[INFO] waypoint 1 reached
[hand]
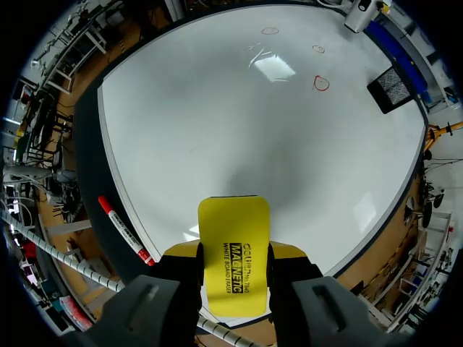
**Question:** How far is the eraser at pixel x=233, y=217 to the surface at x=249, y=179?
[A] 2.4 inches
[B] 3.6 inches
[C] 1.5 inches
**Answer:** B

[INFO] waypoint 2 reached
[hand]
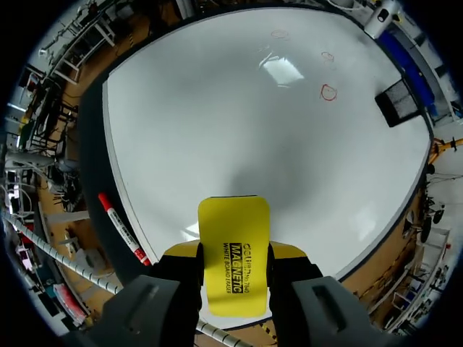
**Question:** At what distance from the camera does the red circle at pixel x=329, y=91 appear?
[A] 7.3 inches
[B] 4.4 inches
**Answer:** A

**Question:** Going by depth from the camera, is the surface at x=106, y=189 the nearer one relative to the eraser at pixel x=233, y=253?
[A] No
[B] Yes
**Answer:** A

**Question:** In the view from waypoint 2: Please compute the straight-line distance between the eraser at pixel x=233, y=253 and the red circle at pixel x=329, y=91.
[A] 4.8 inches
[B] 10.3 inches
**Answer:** B

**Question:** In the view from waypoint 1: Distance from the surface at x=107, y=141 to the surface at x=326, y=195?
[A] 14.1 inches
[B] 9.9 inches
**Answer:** A

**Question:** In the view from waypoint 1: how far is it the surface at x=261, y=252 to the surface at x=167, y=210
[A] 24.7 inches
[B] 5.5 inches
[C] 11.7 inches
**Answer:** B

